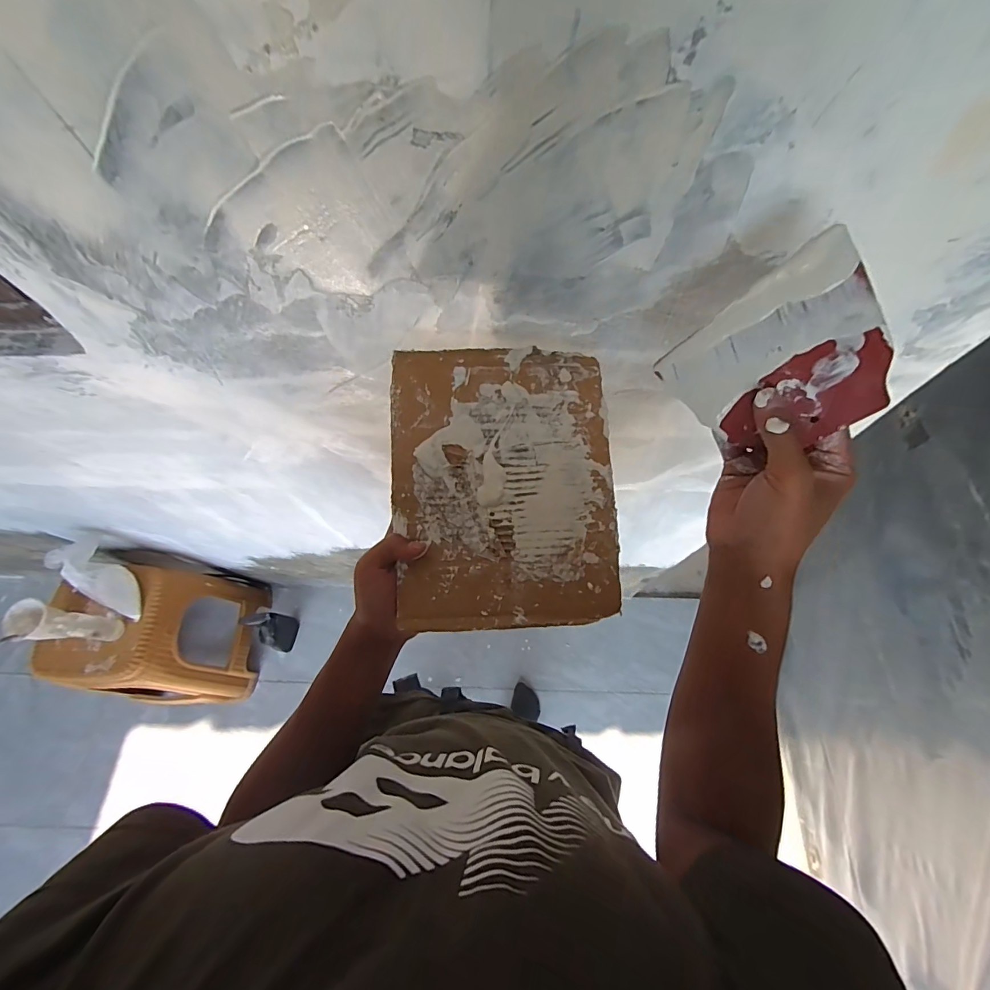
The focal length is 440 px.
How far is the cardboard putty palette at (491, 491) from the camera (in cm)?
38.3
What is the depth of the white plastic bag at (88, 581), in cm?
104.1
